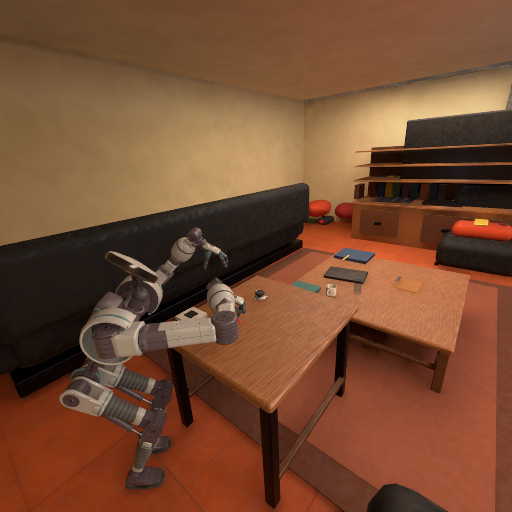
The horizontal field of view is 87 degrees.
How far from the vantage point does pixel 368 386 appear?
212.4 cm

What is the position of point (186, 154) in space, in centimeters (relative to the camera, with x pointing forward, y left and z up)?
(451.4, 116.0, 169.4)

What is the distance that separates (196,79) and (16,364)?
4.457 metres

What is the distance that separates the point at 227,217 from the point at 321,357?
191.9cm

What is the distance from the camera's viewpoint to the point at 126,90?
3630 mm

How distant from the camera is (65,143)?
3226mm

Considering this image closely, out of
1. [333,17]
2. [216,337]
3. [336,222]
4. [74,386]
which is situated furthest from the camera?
[336,222]

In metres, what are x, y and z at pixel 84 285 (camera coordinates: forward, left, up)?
(2.242, 1.421, -0.244)

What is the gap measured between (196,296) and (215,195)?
240.2cm

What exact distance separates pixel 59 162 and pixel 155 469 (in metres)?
3.355

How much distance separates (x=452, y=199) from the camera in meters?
5.230

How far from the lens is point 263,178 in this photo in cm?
616.3

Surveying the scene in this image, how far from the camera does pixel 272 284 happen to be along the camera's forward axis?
217.3 centimetres

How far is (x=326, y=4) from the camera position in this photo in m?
2.408

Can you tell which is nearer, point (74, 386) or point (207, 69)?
point (74, 386)

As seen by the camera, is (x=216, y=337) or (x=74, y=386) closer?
(x=216, y=337)

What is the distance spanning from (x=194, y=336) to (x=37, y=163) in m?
3.253

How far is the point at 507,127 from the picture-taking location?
4.076m

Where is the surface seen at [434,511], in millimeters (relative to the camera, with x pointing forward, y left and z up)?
(845, -558, -798)

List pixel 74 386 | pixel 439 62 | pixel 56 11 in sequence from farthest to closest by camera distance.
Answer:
pixel 439 62 > pixel 56 11 > pixel 74 386

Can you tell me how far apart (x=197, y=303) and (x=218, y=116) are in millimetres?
3424

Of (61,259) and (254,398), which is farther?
(61,259)

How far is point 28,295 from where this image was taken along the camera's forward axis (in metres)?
1.964
